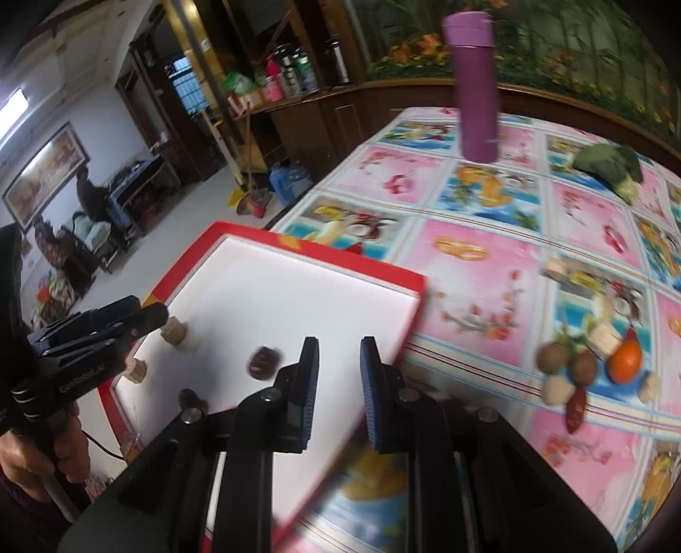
**Is it the case that the purple bottle located at (475, 85) is closer to the camera than the spot at pixel (158, 205)?**
yes

**Measure the spot at pixel (247, 102) to the purple bottle located at (475, 85), straight line.**
176.0 cm

**Depth to the spot at pixel (216, 95), please.**
154.3 cm

**The spot at pixel (313, 106) or the spot at pixel (247, 102), which one's closer?**
the spot at pixel (313, 106)

